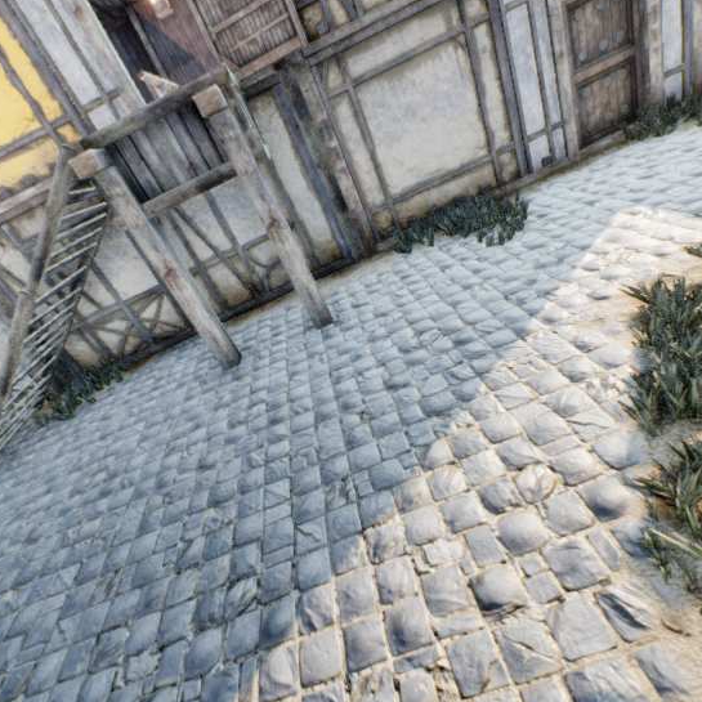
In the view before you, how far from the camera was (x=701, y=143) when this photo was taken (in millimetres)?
5570

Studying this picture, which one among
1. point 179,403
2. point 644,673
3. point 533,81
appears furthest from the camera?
point 533,81

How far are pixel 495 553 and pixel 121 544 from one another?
3.07 meters

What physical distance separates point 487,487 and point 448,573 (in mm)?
594

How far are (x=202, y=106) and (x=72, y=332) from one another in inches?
196

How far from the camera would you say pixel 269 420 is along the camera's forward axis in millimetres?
4184

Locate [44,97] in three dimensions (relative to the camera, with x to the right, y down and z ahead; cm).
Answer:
(-417, -345, 530)

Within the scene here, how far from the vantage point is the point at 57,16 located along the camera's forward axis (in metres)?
4.92

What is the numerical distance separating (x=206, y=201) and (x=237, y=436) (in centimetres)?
393

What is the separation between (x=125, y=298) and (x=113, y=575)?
477cm

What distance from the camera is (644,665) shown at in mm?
1765

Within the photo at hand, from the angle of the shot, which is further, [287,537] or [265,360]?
[265,360]

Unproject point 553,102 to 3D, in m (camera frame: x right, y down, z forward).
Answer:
(3.08, -3.82, 6.39)

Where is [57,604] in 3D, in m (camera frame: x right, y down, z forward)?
(-2.35, 2.02, 3.23)

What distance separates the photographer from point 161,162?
14.2 ft

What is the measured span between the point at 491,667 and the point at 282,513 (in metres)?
1.67

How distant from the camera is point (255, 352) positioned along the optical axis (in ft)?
18.6

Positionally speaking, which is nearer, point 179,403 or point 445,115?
point 179,403

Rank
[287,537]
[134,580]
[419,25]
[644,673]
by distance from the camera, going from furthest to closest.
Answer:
1. [419,25]
2. [134,580]
3. [287,537]
4. [644,673]

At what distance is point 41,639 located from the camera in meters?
3.00

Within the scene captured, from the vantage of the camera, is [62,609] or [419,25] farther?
[419,25]

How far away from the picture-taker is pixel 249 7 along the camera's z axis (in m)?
5.00

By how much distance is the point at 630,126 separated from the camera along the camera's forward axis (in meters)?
6.77
